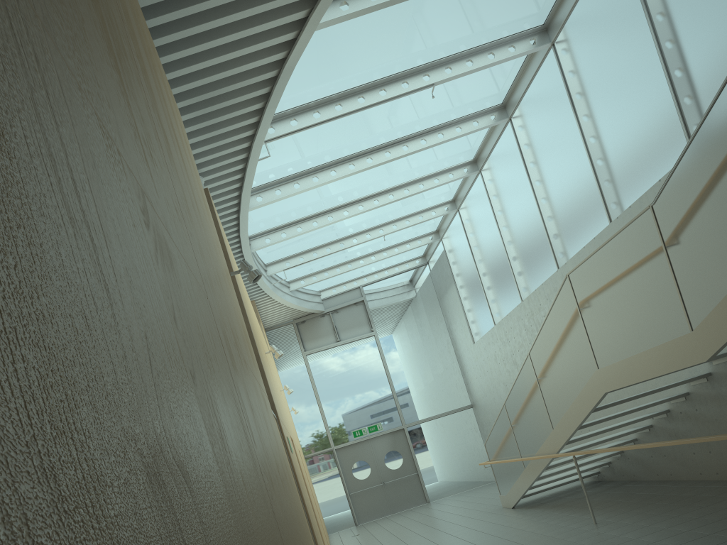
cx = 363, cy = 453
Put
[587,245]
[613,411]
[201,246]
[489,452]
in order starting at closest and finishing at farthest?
[201,246] → [587,245] → [613,411] → [489,452]

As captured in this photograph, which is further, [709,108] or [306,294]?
[306,294]

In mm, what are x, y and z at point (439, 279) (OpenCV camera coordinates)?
(1975, -4497, 15604)

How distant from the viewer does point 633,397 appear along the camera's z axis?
6.67m

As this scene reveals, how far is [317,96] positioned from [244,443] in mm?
7219

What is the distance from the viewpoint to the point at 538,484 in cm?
957

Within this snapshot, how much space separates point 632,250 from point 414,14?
391cm

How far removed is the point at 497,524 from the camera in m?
8.99

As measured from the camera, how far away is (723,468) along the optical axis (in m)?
7.04

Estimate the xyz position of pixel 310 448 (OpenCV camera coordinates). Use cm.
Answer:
(-139, -11, 1584)

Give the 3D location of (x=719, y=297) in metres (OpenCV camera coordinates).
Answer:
(2.45, -1.07, 4.14)

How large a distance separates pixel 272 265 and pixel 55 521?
12937mm

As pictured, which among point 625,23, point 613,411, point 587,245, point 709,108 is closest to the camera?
point 709,108

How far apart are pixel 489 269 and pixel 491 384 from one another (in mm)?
2902

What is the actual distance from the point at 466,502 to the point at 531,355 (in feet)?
20.6

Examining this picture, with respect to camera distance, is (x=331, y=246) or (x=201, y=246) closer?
(x=201, y=246)

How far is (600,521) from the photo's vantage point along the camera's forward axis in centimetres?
696

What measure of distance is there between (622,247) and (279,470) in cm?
383

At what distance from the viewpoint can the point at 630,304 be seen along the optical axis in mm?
5180

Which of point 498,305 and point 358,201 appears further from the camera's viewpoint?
point 498,305

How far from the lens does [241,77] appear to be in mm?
5785

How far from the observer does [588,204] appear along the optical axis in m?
8.13

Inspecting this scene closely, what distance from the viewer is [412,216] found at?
1284cm
